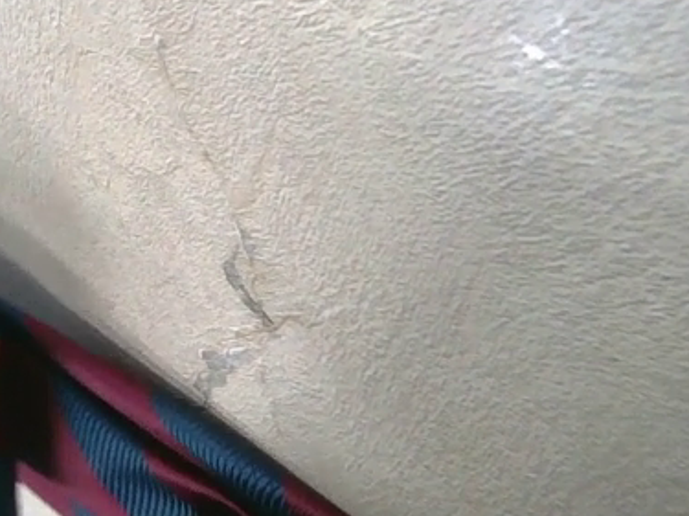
**Question:** Find the distance between the point at (x=61, y=169) and the camera. Roughly is fine.
**Answer:** roughly 13 centimetres

**Question:** Find the distance between the point at (x=673, y=434) and the camera. Roughly is fine.
**Answer:** roughly 8 centimetres

**Question:** Find the distance between the point at (x=237, y=469) and the camera. Roughly is fine.
**Answer:** roughly 13 centimetres

